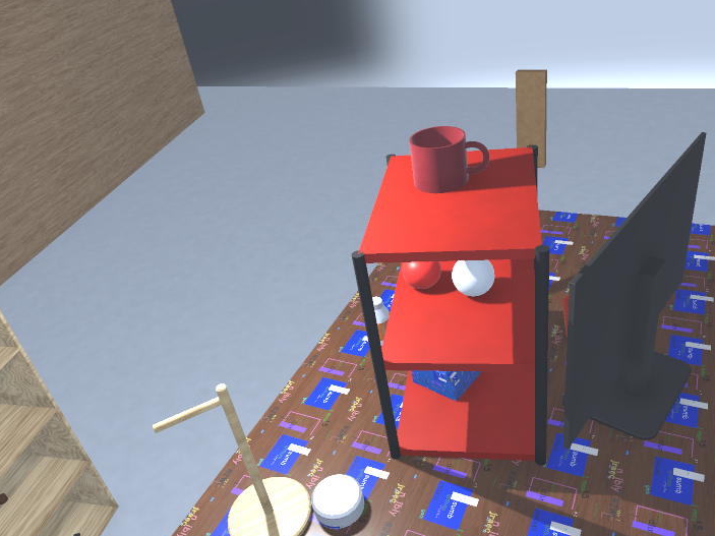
Of point column 450, row 238 and the can at column 338, row 500, the one nearer the lens is point column 450, row 238.
Of point column 46, row 445 and the mug at column 443, row 161, the one nearer the lens is the mug at column 443, row 161.
The monitor at column 631, row 312 appears at a camera distance of 102 centimeters.
Point column 487, row 430 is at a depth of 110 centimeters.
The ball at column 473, row 277 appears at a camera distance of 104 centimeters.
The distance between the lens and point column 552, row 502 is 98 centimeters.
The range from the camera to point column 340, row 525 is 100 centimeters.
